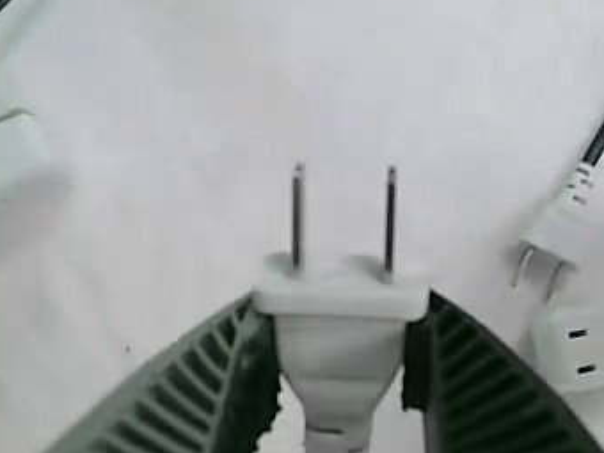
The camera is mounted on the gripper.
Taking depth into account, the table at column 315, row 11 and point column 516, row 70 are 0.080 m apart.
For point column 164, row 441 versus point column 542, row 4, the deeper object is point column 542, row 4.
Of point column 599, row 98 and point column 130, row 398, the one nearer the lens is point column 130, row 398.
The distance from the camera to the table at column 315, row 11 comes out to 0.305 m.
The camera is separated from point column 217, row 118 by 0.301 m.
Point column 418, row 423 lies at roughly 0.290 m from the camera.
